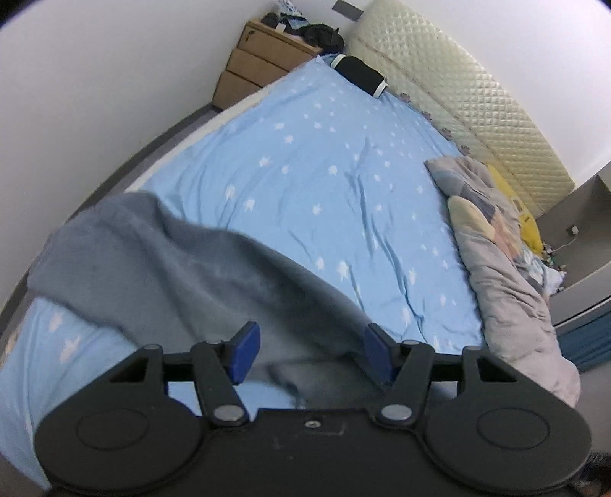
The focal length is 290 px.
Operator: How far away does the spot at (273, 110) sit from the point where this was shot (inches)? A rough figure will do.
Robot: 27in
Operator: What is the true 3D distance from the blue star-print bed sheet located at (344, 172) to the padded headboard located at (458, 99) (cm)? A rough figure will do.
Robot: 114cm
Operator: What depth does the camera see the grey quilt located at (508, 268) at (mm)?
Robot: 707mm
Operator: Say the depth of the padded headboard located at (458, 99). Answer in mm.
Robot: 1256mm
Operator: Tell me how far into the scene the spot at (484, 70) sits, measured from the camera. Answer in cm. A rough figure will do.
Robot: 109cm
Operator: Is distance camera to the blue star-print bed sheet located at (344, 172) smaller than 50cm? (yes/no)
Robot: No
